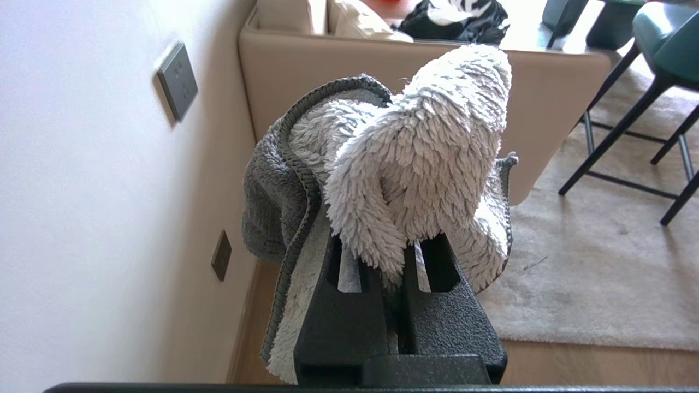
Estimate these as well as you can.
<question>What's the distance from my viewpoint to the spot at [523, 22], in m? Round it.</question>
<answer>2.38 meters.</answer>
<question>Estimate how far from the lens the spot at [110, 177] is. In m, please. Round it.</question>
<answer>0.38 meters.</answer>
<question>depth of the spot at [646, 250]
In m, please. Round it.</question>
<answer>1.25 meters.</answer>
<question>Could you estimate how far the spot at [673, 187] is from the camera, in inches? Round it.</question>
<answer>57 inches.</answer>
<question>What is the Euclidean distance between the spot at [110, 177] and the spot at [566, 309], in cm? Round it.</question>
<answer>123 centimeters.</answer>
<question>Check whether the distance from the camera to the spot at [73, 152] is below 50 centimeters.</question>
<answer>Yes.</answer>
